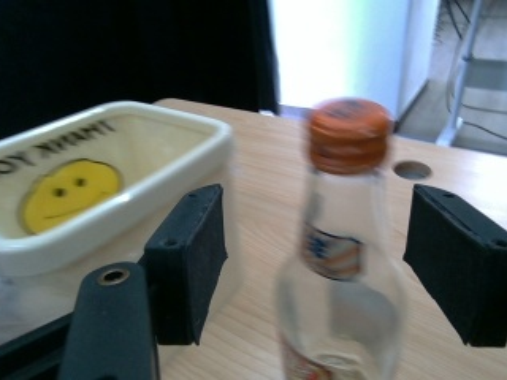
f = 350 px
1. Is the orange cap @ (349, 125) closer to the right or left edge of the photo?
Right.
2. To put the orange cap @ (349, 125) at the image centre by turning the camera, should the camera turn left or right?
Right.
